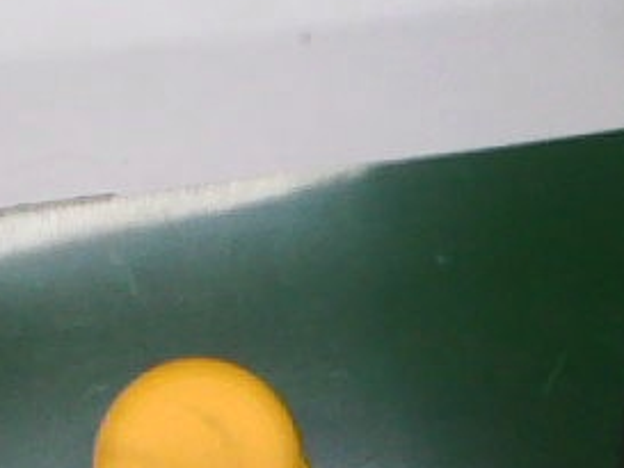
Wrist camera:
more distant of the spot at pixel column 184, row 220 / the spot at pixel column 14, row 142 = spot at pixel column 14, row 142
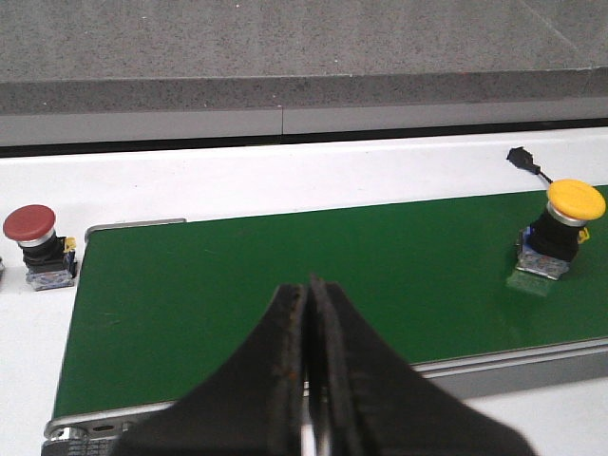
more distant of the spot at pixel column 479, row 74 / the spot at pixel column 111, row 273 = spot at pixel column 479, row 74
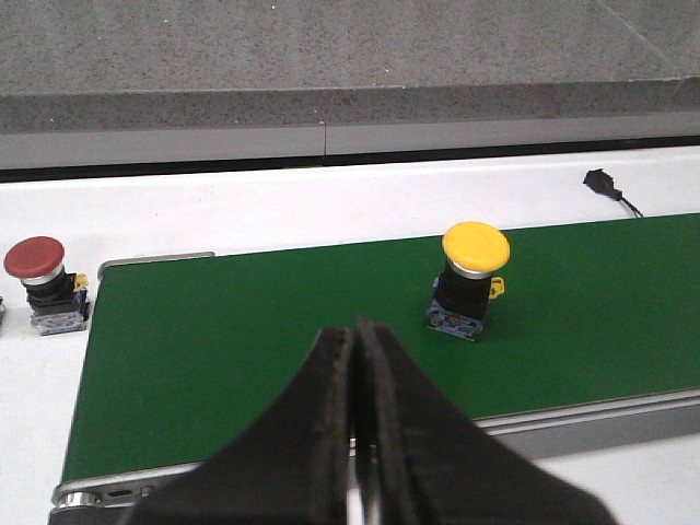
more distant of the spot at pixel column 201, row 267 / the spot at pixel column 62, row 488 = spot at pixel column 201, row 267
